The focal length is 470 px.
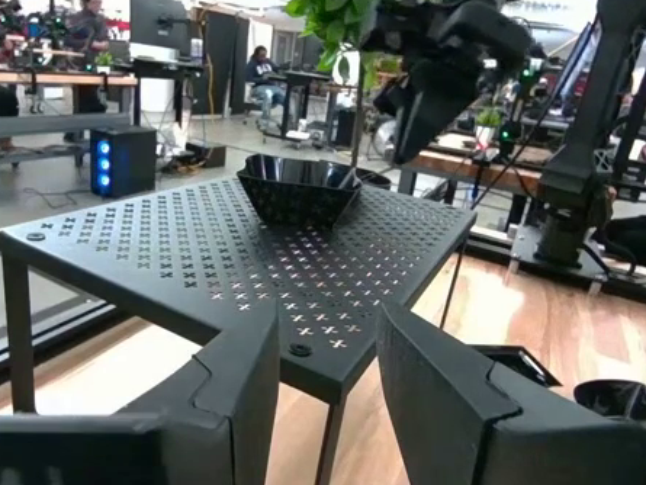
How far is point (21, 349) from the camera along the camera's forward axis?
11.70 inches

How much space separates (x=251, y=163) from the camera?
37.5cm

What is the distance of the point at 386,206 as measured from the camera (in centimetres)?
42.5

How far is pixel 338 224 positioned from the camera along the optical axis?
0.360 m

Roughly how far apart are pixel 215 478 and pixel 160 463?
0.051ft

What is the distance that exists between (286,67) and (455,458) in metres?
4.588

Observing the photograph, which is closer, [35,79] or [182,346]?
[182,346]

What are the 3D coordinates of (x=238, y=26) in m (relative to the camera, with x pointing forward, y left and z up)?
(4.118, 0.749, 1.910)

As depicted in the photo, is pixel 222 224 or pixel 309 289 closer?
pixel 309 289

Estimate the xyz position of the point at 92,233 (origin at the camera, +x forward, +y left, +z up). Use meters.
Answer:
(0.283, 0.143, 0.006)

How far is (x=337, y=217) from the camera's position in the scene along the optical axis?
0.352 metres

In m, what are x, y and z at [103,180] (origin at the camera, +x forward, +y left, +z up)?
(3.237, 1.555, 0.438)

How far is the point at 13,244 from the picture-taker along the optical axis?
0.852ft

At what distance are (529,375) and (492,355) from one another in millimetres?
37

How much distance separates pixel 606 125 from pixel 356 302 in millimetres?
563

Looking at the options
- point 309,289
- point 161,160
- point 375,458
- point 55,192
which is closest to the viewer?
point 309,289

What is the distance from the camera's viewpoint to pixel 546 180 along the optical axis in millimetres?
685

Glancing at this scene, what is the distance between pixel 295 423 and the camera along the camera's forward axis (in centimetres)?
33.3

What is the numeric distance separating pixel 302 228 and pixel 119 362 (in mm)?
186

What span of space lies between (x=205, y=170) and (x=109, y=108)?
0.865 m

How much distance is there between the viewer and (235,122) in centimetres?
446.3

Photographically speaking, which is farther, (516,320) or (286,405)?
(516,320)

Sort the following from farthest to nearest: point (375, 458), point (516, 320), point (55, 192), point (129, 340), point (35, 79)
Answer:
point (55, 192) → point (35, 79) → point (516, 320) → point (129, 340) → point (375, 458)
